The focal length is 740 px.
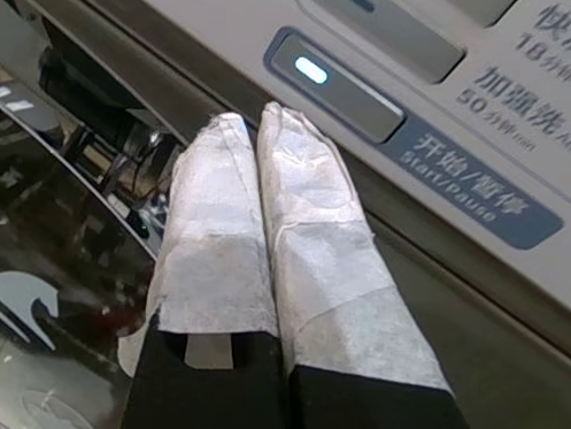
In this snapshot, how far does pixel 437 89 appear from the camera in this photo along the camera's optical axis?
0.148m

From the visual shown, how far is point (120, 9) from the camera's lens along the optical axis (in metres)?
0.161

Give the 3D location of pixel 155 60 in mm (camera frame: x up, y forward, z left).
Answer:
(35, 164, 29)

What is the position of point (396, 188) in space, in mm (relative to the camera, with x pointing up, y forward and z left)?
(6, 162, -23)

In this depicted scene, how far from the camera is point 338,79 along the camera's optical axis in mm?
151

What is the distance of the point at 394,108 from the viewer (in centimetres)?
15.1

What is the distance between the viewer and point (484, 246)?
0.529 ft

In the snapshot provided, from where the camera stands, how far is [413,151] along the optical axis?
0.156 m

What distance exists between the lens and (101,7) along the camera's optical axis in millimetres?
162

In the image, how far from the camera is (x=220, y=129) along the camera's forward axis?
144 mm

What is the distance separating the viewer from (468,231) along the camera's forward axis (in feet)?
0.530
